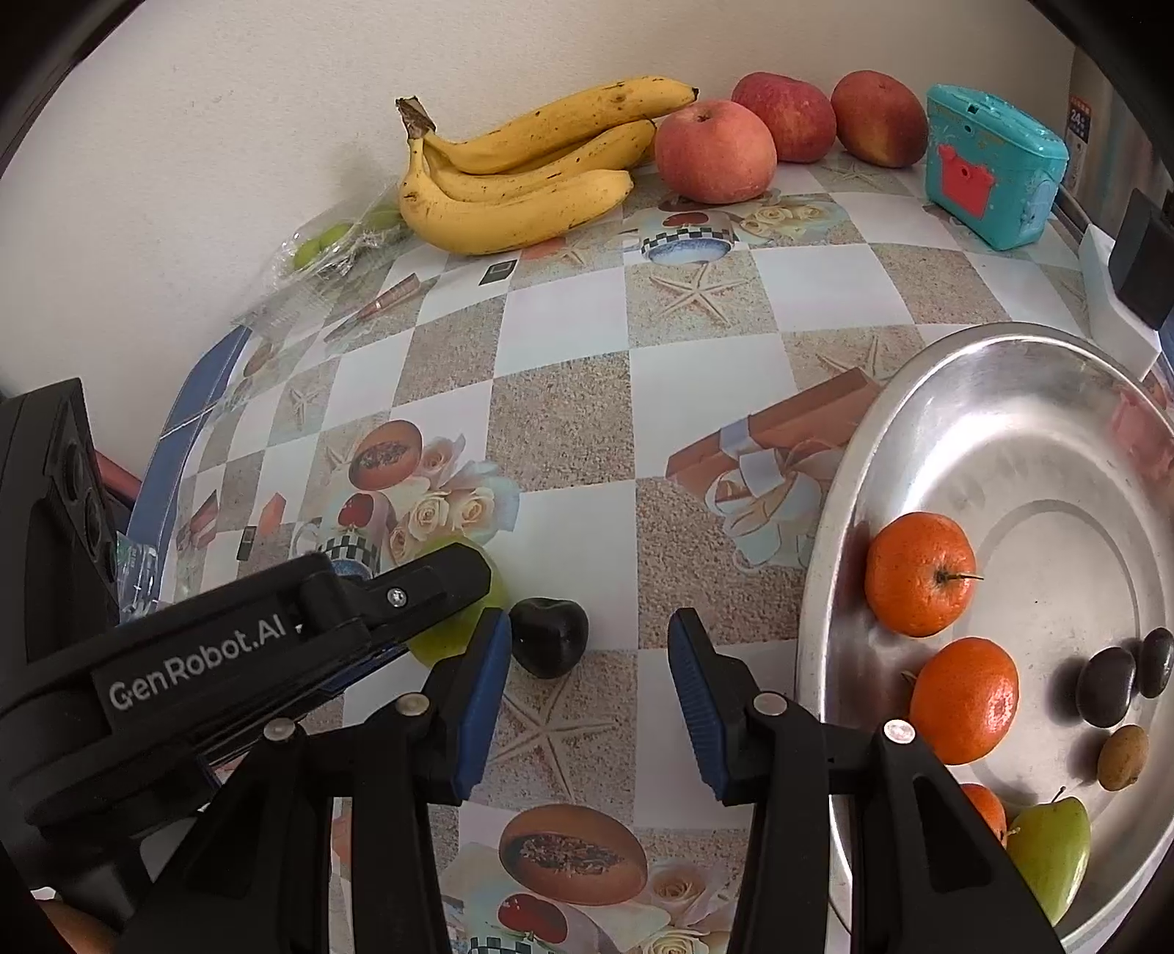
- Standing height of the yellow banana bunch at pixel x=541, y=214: 2.0 inches
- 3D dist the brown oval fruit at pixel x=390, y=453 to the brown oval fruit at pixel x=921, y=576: 9.2 inches
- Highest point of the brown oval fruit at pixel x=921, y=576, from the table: 1.2 inches
